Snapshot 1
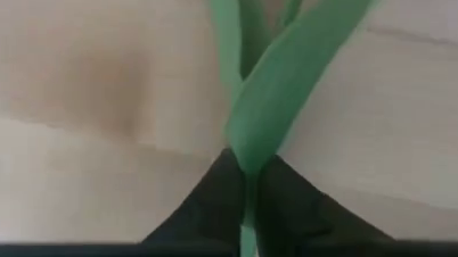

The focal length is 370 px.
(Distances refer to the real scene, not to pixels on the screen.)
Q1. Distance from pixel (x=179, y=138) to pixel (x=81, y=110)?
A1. Roughly 3.1 cm.

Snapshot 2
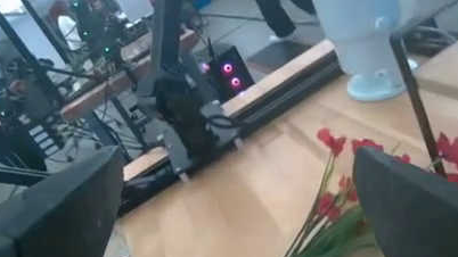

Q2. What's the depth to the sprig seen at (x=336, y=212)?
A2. Roughly 36.5 cm.

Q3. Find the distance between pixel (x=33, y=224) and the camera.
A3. Roughly 6.1 cm.

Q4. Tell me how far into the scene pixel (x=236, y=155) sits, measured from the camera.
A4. Roughly 60.1 cm.

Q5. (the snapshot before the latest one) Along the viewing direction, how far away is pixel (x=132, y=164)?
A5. Roughly 11.5 cm.

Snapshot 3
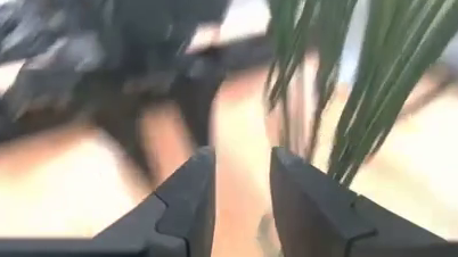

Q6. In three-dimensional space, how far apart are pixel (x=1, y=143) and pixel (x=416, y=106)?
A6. Roughly 47.6 cm.

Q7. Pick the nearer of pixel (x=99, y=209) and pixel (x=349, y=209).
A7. Pixel (x=349, y=209).

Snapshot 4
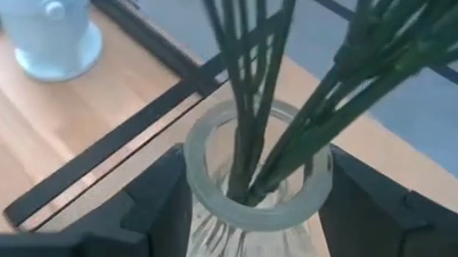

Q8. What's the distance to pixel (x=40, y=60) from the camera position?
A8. Roughly 38.8 cm.

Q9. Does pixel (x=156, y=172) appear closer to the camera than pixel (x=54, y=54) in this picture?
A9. Yep.

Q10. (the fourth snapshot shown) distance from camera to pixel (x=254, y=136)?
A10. Roughly 9.7 cm.

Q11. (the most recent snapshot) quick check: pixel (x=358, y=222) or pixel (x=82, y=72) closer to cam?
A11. Pixel (x=358, y=222).

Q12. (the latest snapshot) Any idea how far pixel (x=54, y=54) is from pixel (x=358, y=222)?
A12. Roughly 38.5 cm.

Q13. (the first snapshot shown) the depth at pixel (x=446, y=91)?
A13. Roughly 10.4 cm.

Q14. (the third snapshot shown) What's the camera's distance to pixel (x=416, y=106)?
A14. Roughly 46.5 cm.

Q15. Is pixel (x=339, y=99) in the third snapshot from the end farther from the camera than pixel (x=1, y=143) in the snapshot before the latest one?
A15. Yep.

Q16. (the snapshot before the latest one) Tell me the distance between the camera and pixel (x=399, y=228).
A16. Roughly 6.2 cm.

